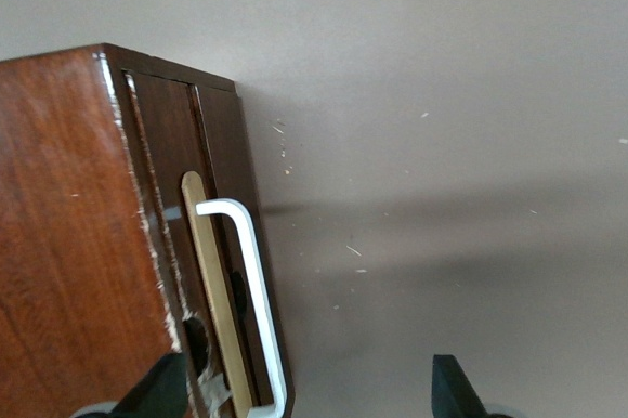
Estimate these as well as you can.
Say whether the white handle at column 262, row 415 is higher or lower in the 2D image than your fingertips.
In the 2D image, the white handle at column 262, row 415 appears lower than the fingertips.
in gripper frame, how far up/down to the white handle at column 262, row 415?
Go 86 mm down.
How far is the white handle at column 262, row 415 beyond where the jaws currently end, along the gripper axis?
114 mm forward.
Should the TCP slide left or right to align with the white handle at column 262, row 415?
Going by the photo, left.
